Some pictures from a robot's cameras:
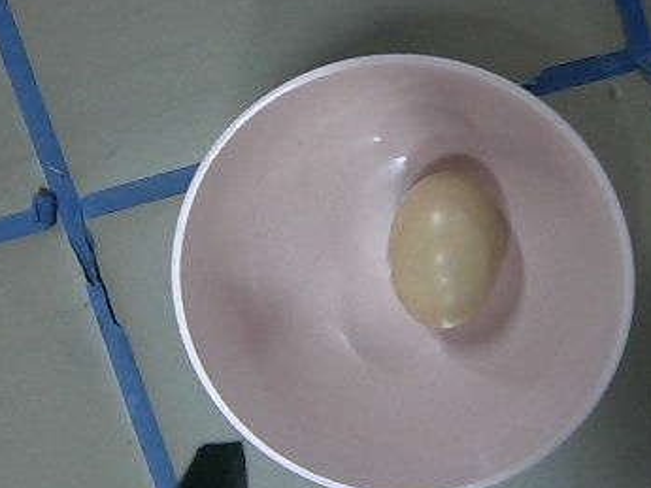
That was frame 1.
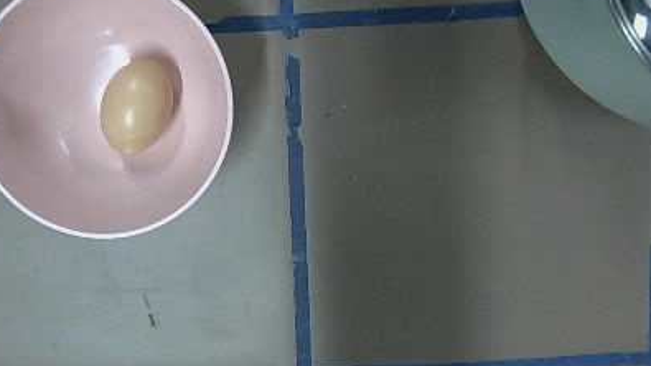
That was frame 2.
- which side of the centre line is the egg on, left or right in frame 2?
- left
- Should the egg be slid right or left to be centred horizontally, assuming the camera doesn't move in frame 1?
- left
